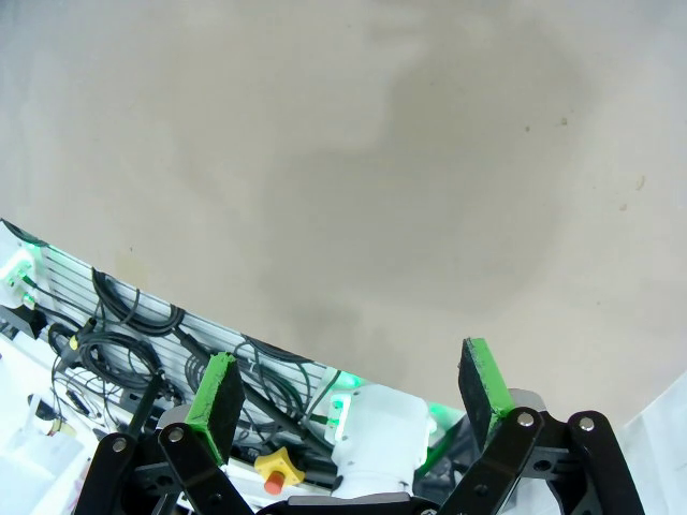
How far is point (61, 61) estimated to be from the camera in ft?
0.791

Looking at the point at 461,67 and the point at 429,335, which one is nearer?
the point at 461,67

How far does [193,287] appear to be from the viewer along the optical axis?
353 mm

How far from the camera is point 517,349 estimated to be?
1.059ft

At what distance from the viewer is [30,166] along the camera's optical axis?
31.1 centimetres

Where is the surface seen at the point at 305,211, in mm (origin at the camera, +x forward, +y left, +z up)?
(287, 29, 41)

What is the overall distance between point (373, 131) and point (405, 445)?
45.6 cm

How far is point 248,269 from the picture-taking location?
32.8 cm

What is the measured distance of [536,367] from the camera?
0.331m

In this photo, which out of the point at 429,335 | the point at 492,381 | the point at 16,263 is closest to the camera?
the point at 492,381

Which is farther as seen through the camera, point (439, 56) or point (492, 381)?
point (439, 56)

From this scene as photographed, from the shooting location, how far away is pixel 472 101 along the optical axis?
0.219m

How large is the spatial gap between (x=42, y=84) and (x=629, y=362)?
0.631 m

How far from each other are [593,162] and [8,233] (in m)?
0.892

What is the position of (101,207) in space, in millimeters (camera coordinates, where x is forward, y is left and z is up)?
(322, 234, 57)

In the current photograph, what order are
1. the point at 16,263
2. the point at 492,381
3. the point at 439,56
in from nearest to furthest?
the point at 492,381 < the point at 439,56 < the point at 16,263

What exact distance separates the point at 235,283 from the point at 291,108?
16.7 centimetres

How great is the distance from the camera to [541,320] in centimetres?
30.0

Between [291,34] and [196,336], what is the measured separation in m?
0.534

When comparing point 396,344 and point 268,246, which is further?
point 396,344

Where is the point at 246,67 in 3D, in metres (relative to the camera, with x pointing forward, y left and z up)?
(0.231, 0.065, 0.133)

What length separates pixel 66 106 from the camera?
0.874ft

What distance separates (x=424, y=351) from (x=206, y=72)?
29.2cm
